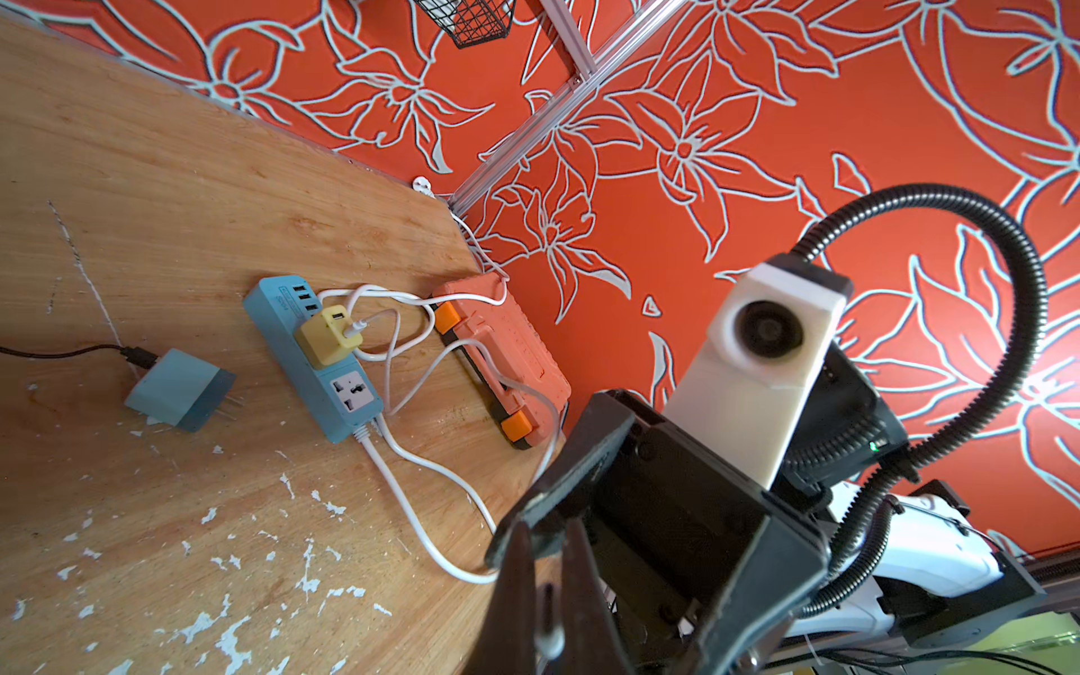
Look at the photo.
Which direction of camera yaw, right or left, would bring the blue power strip at pixel (335, 390) closer to the middle of the image?
Left
Suppose the robot wants the yellow charger at pixel (324, 343) dead centre in its view. Should it rotate the camera right or left?
Left
